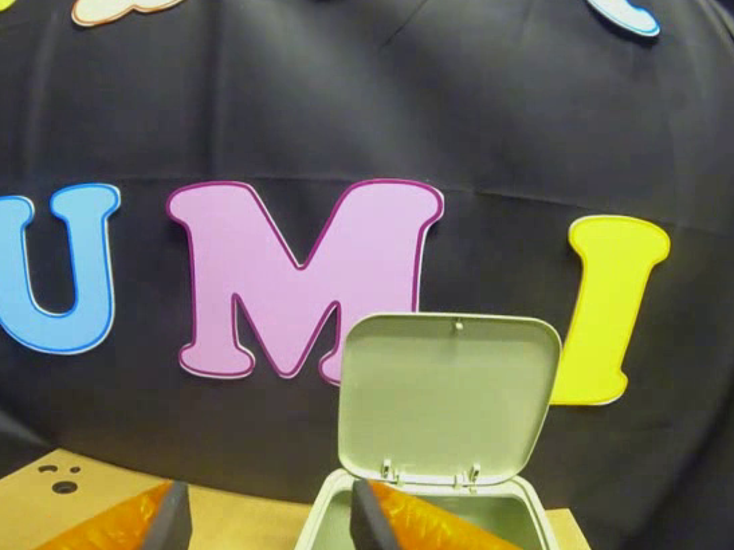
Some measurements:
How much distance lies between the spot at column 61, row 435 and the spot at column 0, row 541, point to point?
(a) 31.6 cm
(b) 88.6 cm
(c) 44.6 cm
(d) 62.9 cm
(a) 31.6 cm
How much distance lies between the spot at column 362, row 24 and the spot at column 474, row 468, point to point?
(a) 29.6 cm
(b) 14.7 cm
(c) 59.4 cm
(c) 59.4 cm
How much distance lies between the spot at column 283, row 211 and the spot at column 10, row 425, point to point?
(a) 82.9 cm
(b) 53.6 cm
(a) 82.9 cm
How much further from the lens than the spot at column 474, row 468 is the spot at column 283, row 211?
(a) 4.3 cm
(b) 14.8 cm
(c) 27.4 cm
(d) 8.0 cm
(b) 14.8 cm
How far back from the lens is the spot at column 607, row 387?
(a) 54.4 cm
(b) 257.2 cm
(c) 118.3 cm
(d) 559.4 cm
(a) 54.4 cm
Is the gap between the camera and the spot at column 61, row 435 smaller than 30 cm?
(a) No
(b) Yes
(a) No
